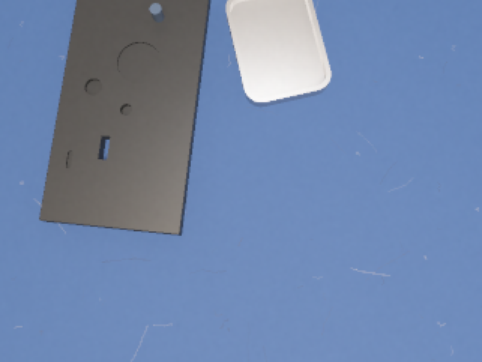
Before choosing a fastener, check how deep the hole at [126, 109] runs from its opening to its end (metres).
about 0.008 metres

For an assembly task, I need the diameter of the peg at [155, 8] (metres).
about 0.010 metres

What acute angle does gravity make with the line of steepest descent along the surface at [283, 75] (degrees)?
about 90 degrees

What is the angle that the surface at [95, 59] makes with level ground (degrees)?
about 0 degrees

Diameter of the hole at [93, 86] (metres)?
about 0.015 metres

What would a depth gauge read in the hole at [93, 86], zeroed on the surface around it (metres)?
about 0.006 metres

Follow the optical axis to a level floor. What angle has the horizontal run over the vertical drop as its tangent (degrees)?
about 8 degrees

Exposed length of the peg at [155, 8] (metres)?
about 0.019 metres

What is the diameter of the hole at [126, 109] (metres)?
about 0.010 metres

